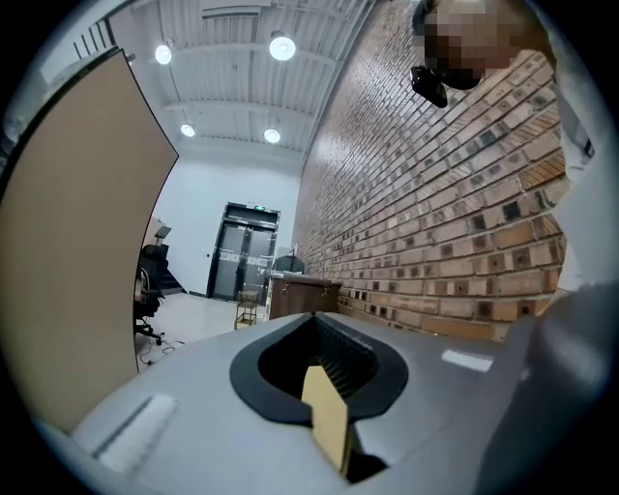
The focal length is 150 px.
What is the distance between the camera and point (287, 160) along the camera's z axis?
525.5 cm

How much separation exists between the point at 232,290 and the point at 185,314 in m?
2.051

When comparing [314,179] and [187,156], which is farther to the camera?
[187,156]

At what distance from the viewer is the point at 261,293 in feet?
14.302

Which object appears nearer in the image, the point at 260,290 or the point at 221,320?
the point at 221,320

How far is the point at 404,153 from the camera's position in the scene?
0.579 metres

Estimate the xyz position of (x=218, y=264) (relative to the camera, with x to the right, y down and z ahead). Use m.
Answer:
(-2.893, 0.619, 4.137)

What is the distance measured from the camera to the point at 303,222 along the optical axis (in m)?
3.172

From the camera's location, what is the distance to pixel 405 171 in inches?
22.69

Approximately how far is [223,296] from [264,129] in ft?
19.053

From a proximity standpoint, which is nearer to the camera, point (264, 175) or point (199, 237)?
point (199, 237)

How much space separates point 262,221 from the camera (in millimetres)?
4698

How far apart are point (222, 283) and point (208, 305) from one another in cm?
105.2

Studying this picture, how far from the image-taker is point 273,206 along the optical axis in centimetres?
483.1

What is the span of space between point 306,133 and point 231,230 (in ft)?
13.807

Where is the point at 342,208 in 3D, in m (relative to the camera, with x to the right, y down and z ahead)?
(0.288, -0.322, 1.244)

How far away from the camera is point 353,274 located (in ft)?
3.009

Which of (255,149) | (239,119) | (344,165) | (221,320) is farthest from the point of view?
(255,149)

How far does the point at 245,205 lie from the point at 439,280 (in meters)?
5.115

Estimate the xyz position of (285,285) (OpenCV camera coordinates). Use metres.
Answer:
(-0.130, 0.220, 0.761)

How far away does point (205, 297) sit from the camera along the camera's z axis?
3.773 m

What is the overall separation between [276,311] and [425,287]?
701mm

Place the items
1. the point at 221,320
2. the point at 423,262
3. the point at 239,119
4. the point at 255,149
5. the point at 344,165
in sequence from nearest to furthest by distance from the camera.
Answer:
the point at 423,262 → the point at 344,165 → the point at 221,320 → the point at 239,119 → the point at 255,149
